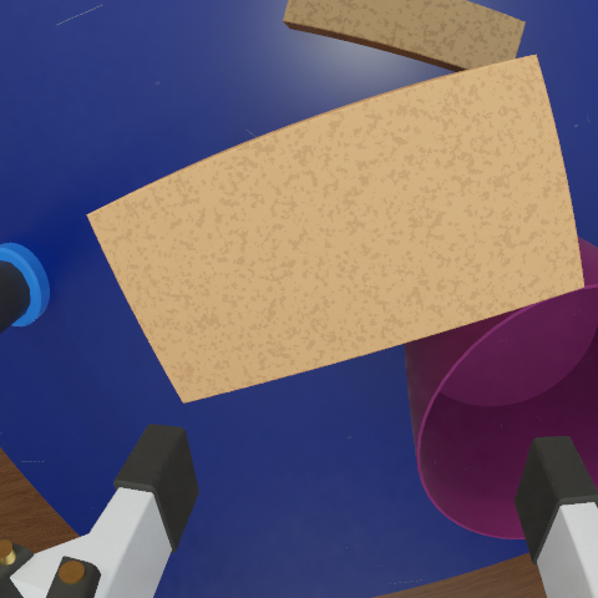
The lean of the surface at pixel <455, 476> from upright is 1°.
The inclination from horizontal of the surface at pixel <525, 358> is 0°.
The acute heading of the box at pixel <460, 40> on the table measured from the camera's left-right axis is 12°.
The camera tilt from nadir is 24°.
